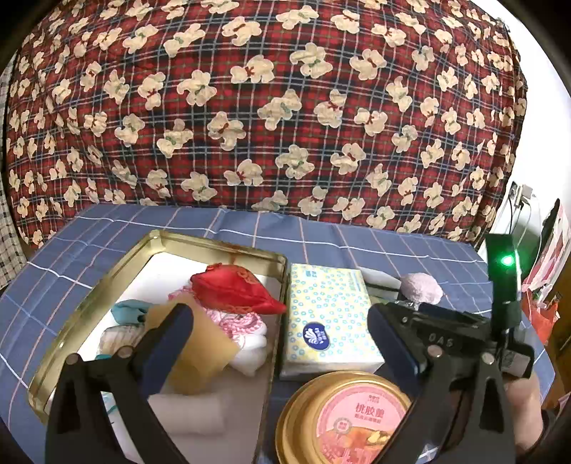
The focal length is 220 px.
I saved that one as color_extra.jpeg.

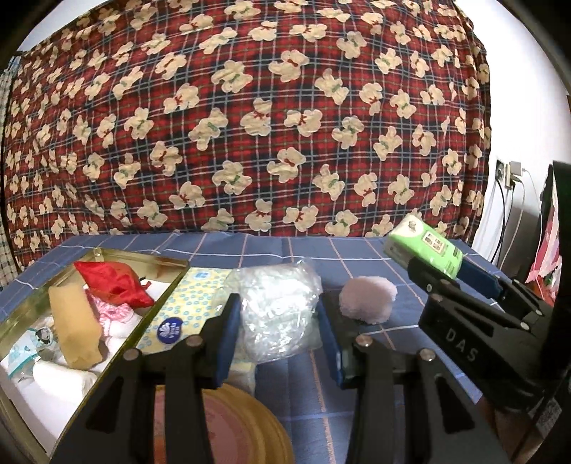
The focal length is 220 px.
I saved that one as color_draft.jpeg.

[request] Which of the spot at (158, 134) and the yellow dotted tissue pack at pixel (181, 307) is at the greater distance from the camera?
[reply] spot at (158, 134)
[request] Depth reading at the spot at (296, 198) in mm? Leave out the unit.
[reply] 450
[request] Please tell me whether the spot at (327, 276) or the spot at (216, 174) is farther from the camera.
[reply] spot at (216, 174)
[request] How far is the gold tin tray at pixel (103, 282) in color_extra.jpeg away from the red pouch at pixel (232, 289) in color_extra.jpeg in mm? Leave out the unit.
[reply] 158
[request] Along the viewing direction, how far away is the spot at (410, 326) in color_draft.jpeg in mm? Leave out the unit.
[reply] 222
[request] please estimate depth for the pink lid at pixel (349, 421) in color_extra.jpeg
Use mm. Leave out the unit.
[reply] 110
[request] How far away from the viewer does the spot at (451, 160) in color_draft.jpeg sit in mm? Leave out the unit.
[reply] 420
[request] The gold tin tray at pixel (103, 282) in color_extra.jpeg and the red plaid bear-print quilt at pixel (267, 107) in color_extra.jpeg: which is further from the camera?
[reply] red plaid bear-print quilt
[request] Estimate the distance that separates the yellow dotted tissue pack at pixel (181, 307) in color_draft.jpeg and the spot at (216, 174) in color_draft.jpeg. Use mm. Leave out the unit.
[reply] 303
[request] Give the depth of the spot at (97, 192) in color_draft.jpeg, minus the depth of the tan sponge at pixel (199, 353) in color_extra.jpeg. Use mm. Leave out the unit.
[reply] 254
